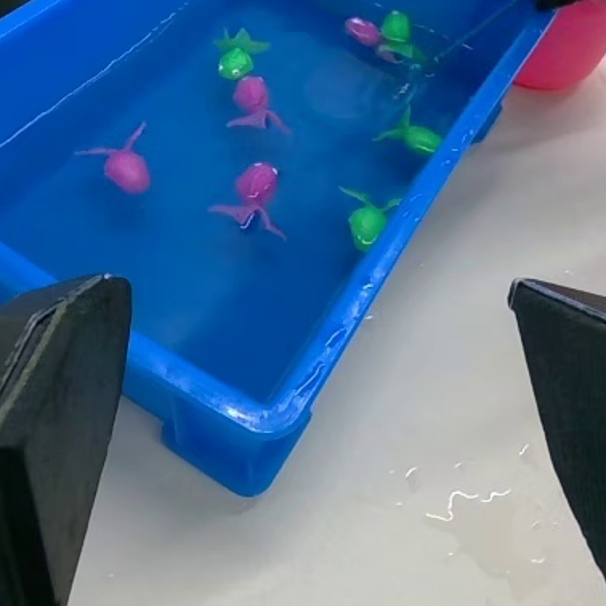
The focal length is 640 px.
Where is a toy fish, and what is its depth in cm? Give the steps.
Position in the image: (254, 186)
Edges: (245, 227), (275, 169)
Size in the image = √((275 − 245)² + (227 − 169)²) = 65 px
Real size ≈ 3.1 cm
Depth = focal length × real size / size in the image = 640 × 3.1 / 65 = 30.5 cm
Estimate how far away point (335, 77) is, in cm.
36.5
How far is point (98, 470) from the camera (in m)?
0.08
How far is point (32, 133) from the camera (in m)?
0.29
